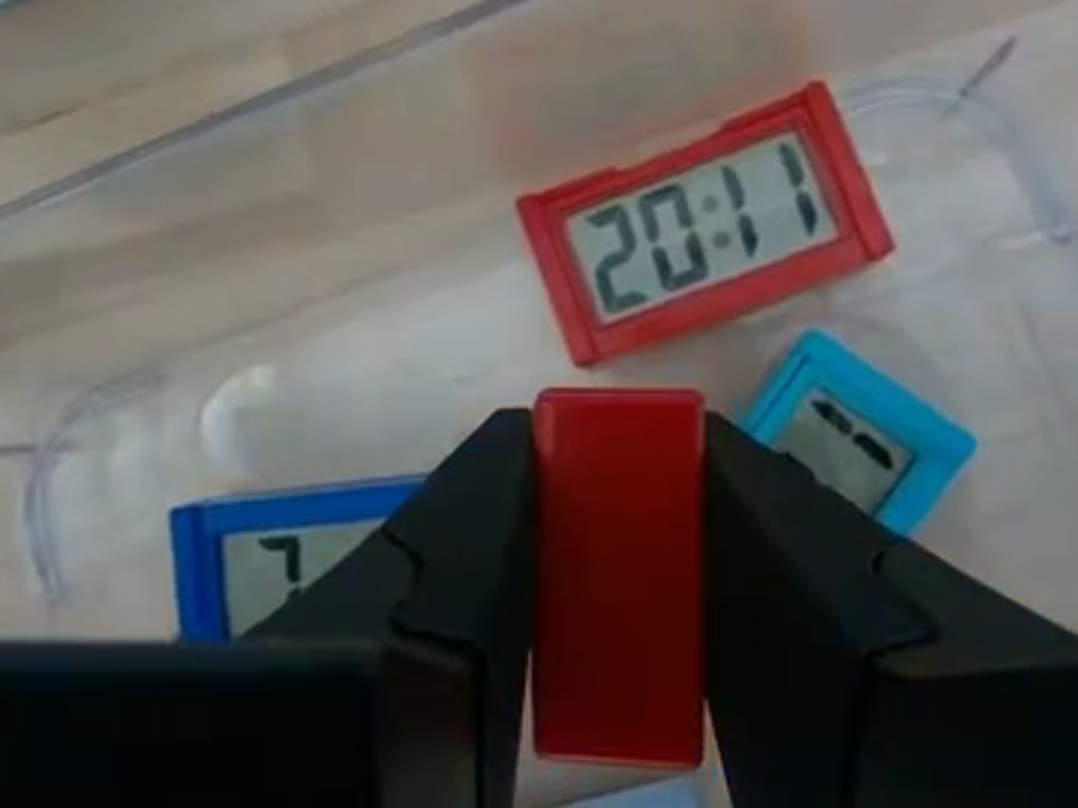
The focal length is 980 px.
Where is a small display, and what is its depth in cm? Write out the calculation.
Location: (839, 413)
Opposite edges: (775, 376), (945, 490)
Size in the image = √((945 - 775)² + (490 - 376)²) = 205 px
Physical size ≈ 3.5 cm
Depth = focal length · physical size / size in the image = 980 · 3.5 / 205 = 16.7 cm
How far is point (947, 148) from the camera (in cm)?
19.3
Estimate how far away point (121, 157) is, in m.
0.222
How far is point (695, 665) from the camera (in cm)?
8.7
